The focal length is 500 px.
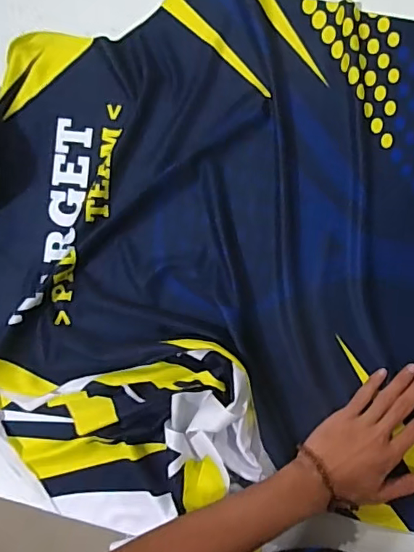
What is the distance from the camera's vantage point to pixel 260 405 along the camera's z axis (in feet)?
1.80

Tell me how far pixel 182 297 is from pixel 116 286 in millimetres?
78

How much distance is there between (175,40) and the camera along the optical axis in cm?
59.0

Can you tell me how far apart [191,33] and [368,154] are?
246 mm

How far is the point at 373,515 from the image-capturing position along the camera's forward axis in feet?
1.73

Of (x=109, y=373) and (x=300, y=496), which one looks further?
(x=109, y=373)

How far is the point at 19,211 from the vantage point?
61.7cm

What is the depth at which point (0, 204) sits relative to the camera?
0.62 m

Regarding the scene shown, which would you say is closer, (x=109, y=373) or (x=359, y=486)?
(x=359, y=486)

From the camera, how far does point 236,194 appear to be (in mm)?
567

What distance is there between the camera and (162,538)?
1.489 feet

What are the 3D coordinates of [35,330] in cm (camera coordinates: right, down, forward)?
(-18.6, 6.2, 60.1)

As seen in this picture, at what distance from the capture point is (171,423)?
21.61 inches

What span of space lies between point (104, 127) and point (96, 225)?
0.373 ft

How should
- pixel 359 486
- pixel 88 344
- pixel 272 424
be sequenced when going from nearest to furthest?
1. pixel 359 486
2. pixel 272 424
3. pixel 88 344

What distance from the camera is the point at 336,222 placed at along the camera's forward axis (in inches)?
21.41

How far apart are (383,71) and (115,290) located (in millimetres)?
393

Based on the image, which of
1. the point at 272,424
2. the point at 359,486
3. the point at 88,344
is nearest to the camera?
the point at 359,486

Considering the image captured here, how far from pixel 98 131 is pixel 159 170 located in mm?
85

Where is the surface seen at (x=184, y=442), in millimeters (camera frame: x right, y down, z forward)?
(-21, 180, 544)

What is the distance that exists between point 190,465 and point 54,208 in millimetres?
326

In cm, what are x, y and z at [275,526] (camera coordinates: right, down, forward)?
(6.8, 24.2, 47.2)

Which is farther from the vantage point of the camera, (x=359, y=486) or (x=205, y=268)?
(x=205, y=268)
